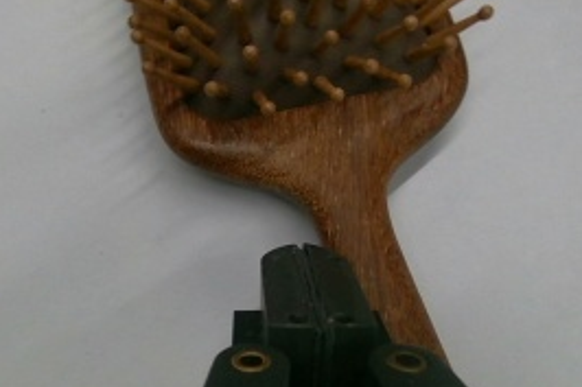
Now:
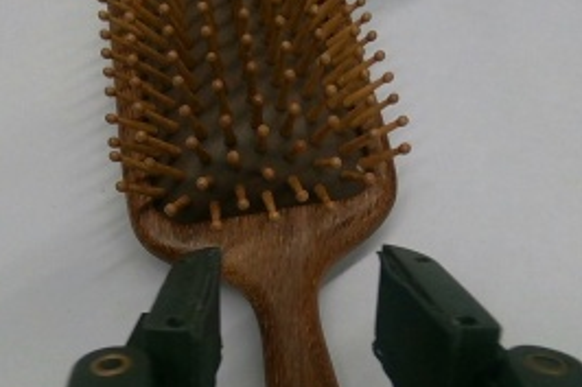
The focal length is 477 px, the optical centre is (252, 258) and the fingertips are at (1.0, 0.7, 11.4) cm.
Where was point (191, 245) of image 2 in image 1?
[233, 145]
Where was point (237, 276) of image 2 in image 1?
[290, 177]
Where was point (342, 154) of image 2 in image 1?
[407, 27]
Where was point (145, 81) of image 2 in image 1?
out of view
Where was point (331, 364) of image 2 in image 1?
[409, 270]
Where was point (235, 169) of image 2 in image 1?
[281, 51]
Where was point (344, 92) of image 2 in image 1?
out of view
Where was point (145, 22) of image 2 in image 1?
out of view
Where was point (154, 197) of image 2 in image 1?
[185, 92]
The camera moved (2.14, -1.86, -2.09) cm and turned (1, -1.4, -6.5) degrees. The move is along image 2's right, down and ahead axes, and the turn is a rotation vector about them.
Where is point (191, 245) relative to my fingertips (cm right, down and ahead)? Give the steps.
In image 1: (233, 145)
Lens distortion: small
Corrected for the turn = (233, 145) rotated by (-1, 1.4, 6.5) degrees = (257, 153)
Shift in y = 153 − 245 = -92 px
Pixels from centre = 153 − 258 = -105 px
Depth = (focal length × move down − pixels from centre × move ahead) / shift = (477 × (-1.86) − (-105) × (-2.09)) / (-92) = (-887.22 − 219.45) / (-92) = -1106.67 / (-92) = 12.0 cm
Right of the camera = (x − centre x) × depth / focal length = (191 − 252) × 12.0 / 477 = -1.5 cm
Down from the camera = (y − centre y) × depth / focal length = (245 − 258) × 12.0 / 477 = -0.3 cm
Offset = (right, down, depth) − fingertips = (-1.5, -0.3, 12.0) − (1.0, 0.7, 11.4) = (-2.5, -1.0, 0.6) cm
Would the fingertips close on that exact spot? maybe
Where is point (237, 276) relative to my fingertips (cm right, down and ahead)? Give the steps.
In image 1: (290, 177)
Lens distortion: small
Corrected for the turn = (290, 177) rotated by (-1, 1.4, 6.5) degrees = (310, 191)
Shift in y = 191 − 276 = -85 px
Pixels from centre = 191 − 258 = -67 px
Depth = (focal length × move down − pixels from centre × move ahead) / shift = (477 × (-1.86) − (-67) × (-2.09)) / (-85) = (-887.22 − 140.03) / (-85) = -1027.25 / (-85) = 12.1 cm
Right of the camera = (x − centre x) × depth / focal length = (237 − 252) × 12.1 / 477 = -0.4 cm
Down from the camera = (y − centre y) × depth / focal length = (276 − 258) × 12.1 / 477 = 0.5 cm
Offset = (right, down, depth) − fingertips = (-0.4, 0.5, 12.1) − (1.0, 0.7, 11.4) = (-1.4, -0.2, 0.7) cm
Would the fingertips close on that exact spot? maybe
